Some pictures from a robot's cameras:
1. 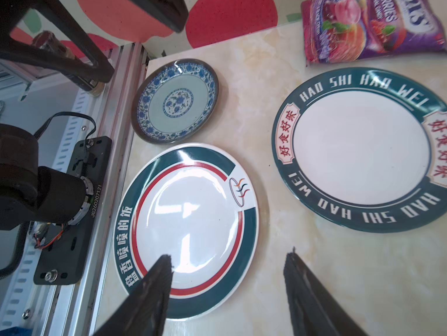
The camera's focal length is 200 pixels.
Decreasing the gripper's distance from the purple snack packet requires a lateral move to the right.
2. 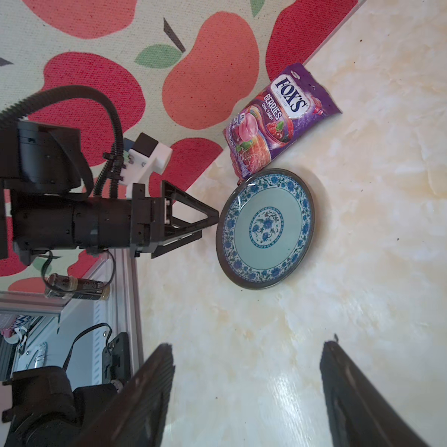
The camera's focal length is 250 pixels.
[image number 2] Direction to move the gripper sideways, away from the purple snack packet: left.
